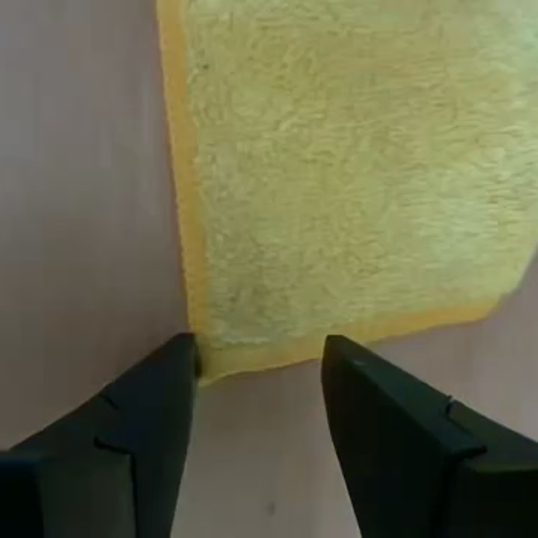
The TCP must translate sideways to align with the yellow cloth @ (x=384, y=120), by 3.4 centimetres to the right.
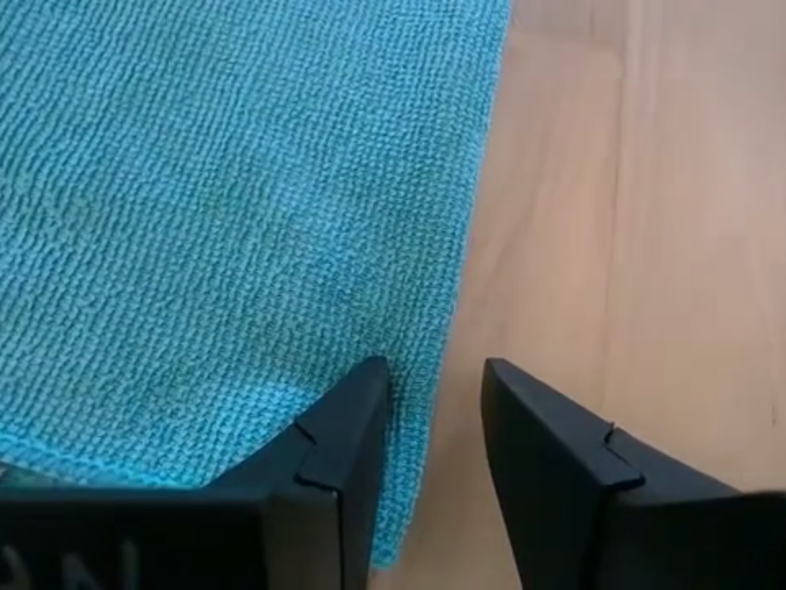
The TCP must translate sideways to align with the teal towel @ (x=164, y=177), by 6.0 centimetres to the left.
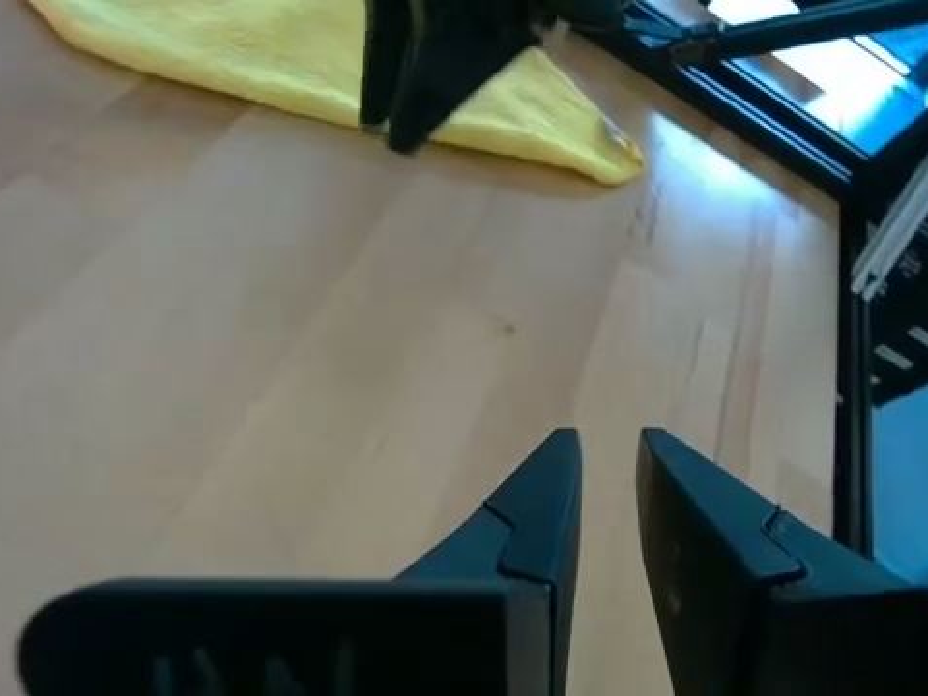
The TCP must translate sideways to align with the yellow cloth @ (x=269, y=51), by 17.8 centimetres to the left.
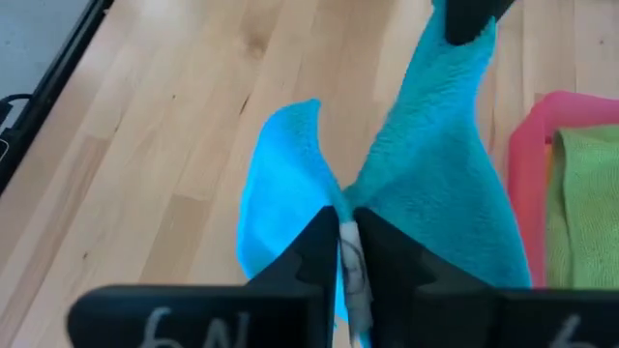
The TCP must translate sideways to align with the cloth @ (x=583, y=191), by 23.8 centimetres to the right.
